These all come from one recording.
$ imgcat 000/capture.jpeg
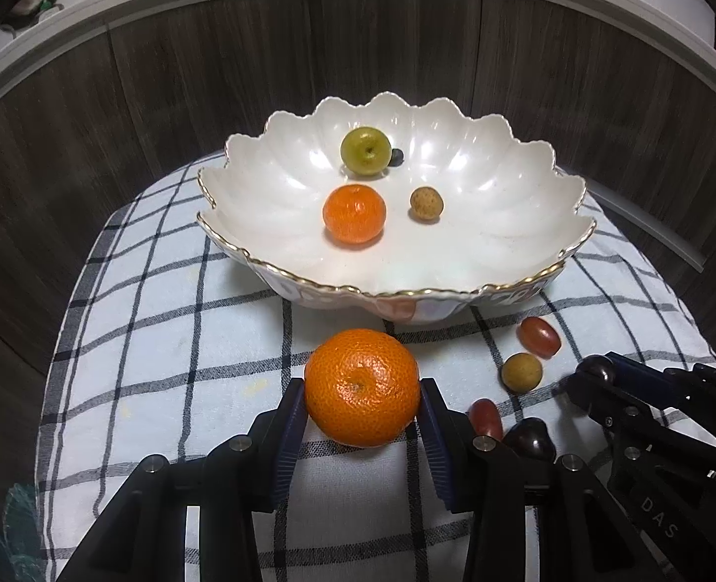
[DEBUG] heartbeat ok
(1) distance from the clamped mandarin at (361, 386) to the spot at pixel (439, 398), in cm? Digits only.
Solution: 2.7
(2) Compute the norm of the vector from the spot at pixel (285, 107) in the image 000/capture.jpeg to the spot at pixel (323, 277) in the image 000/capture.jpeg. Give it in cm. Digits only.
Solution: 59.7
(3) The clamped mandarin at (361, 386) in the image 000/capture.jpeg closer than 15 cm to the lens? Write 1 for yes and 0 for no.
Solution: 1
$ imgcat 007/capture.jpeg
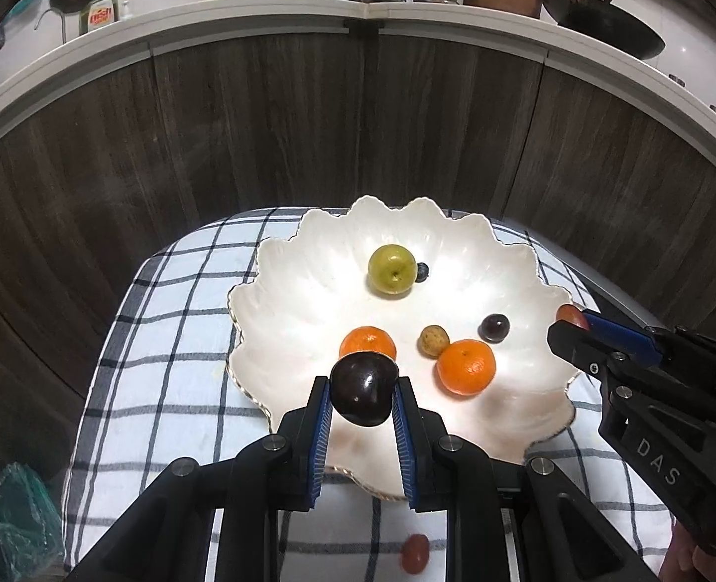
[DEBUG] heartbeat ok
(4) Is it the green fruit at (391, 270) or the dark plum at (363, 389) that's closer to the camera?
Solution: dark plum
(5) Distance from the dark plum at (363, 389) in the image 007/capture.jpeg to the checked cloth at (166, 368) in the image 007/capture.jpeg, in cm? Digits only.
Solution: 22.7
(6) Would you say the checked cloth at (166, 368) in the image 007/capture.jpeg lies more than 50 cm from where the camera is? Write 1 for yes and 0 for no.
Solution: 0
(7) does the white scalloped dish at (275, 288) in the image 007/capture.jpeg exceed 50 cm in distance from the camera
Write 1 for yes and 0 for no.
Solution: 0
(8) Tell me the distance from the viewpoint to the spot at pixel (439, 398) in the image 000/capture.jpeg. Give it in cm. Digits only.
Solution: 9.8
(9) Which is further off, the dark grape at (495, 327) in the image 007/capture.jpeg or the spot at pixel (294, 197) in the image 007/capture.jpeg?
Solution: spot at pixel (294, 197) in the image 007/capture.jpeg
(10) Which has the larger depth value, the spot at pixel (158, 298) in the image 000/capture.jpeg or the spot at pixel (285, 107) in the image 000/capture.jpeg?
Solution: spot at pixel (285, 107) in the image 000/capture.jpeg
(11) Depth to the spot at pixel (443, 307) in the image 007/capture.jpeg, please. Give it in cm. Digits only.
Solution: 30.1
